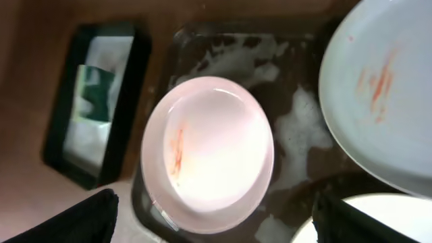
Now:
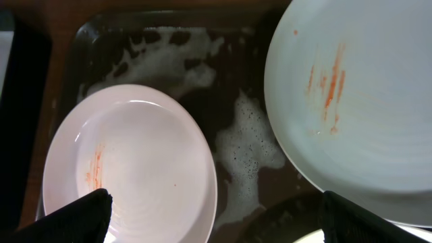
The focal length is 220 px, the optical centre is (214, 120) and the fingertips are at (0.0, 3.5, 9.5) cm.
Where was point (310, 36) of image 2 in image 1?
[363, 42]
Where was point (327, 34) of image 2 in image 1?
[380, 40]
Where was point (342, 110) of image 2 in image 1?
[388, 104]
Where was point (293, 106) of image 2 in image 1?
[343, 99]
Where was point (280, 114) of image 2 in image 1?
[330, 104]
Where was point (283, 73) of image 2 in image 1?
[336, 72]
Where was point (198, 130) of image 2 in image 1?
[262, 114]
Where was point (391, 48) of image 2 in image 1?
out of view
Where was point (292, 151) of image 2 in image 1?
[340, 135]
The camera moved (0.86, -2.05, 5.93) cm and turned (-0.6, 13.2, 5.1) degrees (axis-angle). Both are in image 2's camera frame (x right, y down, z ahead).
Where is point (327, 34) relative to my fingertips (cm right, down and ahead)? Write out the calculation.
In image 1: (380, 40)
Lens distortion: small
Corrected for the turn = (380, 40) rotated by (0.6, -13.2, -5.1) degrees = (305, 37)
Parallax in x = 305 - 327 = -22 px
Pixels from centre = 305 - 214 = 91 px
Depth = (focal length * move right - pixels from centre * move ahead) / parallax = (220 * 0.86 - 91 * 5.93) / (-22) = (189.2 - 539.63) / (-22) = -350.43 / (-22) = 15.9 cm
Right of the camera ≈ 8.3 cm
Down from the camera ≈ -6.4 cm
Offset = (right, down, depth) - fingertips = (8.3, -6.4, 15.9) - (0.0, 3.5, 9.5) = (8.3, -9.9, 6.4) cm
Between the fingers? no
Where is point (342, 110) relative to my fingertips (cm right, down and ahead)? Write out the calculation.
In image 1: (388, 104)
Lens distortion: small
Corrected for the turn = (388, 104) rotated by (0.6, -13.2, -5.1) degrees = (316, 93)
Parallax in x = 316 - 342 = -26 px
Pixels from centre = 316 - 214 = 102 px
Depth = (focal length * move right - pixels from centre * move ahead) / parallax = (220 * 0.86 - 102 * 5.93) / (-26) = (189.2 - 604.86) / (-26) = -415.66 / (-26) = 16.0 cm
Right of the camera = (x - centre x) * depth / focal length = (342 - 214) * 16.0 / 220 = 9.3 cm
Down from the camera = (y - centre y) * depth / focal length = (110 - 120) * 16.0 / 220 = -0.7 cm
Offset = (right, down, depth) - fingertips = (9.3, -0.7, 16.0) - (0.0, 3.5, 9.5) = (9.3, -4.2, 6.5) cm
Between the fingers? no
